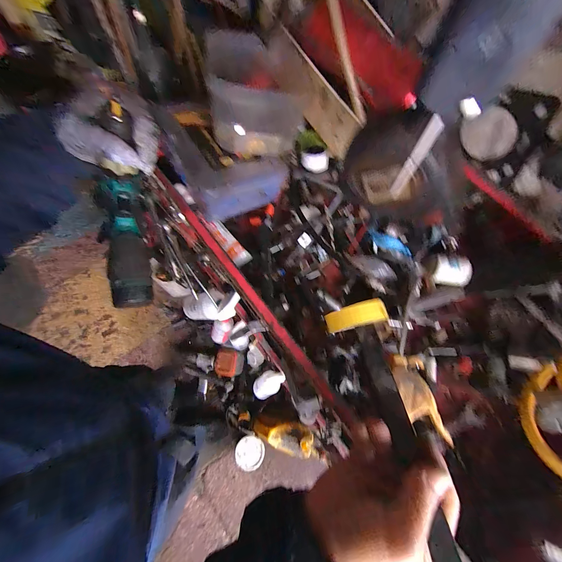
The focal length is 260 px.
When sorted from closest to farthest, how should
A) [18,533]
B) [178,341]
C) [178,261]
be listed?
[18,533] → [178,261] → [178,341]

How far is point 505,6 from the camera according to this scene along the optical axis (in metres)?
0.09

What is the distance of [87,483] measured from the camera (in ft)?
0.62

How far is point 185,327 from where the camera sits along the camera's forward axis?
1297 mm

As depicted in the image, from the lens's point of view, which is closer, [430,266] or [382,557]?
[382,557]

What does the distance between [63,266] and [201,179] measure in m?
1.65

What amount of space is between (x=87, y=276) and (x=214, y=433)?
109.5cm

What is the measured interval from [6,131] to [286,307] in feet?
1.14

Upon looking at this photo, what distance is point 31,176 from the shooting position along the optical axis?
0.981 feet

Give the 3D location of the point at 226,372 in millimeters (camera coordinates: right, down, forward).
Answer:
(-262, 439, 1240)

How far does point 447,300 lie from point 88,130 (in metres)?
0.45

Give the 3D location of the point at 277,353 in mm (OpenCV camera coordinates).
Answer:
(-7, 169, 600)

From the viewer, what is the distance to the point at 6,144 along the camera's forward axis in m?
0.27

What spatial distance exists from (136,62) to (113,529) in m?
0.60

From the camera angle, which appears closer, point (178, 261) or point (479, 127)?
point (479, 127)

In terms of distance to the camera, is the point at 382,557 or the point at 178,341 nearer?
the point at 382,557

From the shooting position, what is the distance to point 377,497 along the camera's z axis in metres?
0.19

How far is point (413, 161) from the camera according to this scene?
13.2 centimetres

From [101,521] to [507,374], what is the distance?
417 mm

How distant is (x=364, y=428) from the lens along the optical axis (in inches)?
8.21

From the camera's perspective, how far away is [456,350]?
0.31 m

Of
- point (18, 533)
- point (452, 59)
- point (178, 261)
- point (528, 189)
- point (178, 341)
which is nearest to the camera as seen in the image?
point (452, 59)

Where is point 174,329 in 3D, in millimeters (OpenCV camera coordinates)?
(-545, 250, 1321)
